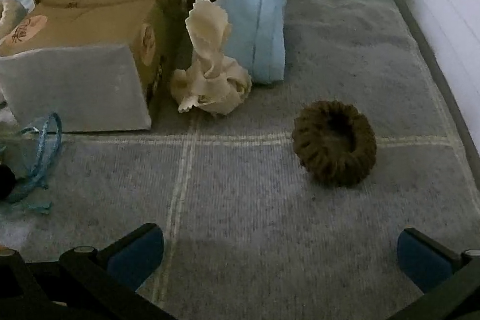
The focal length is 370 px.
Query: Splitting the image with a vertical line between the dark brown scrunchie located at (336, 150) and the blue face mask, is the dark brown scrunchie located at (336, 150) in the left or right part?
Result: right
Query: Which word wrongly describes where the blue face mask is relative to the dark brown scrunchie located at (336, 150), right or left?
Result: right
